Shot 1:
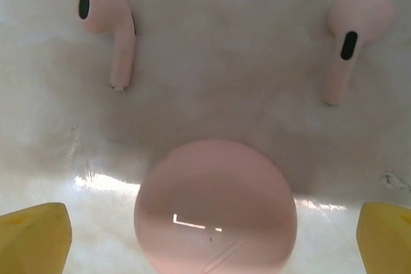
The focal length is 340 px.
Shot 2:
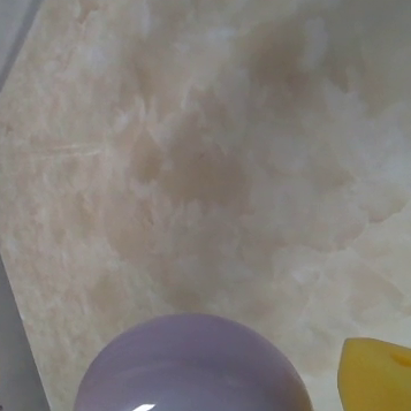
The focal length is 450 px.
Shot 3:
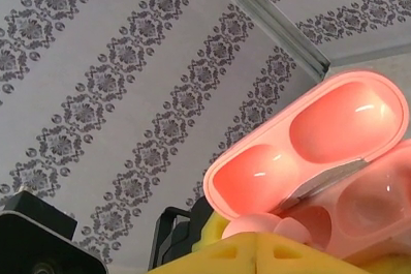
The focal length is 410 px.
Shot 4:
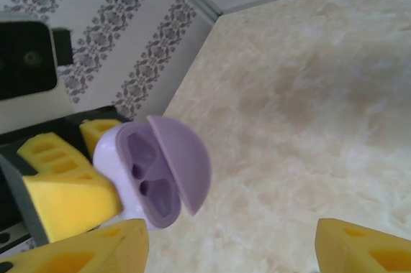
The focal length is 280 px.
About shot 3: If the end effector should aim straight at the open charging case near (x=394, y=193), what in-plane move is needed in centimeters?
3.2 to the right and 1.1 up
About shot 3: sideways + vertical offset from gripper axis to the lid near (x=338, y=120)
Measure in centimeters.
2.0 to the right and 2.4 up
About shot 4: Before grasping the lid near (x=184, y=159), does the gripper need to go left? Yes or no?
yes
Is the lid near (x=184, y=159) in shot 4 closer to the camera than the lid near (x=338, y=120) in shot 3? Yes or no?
no
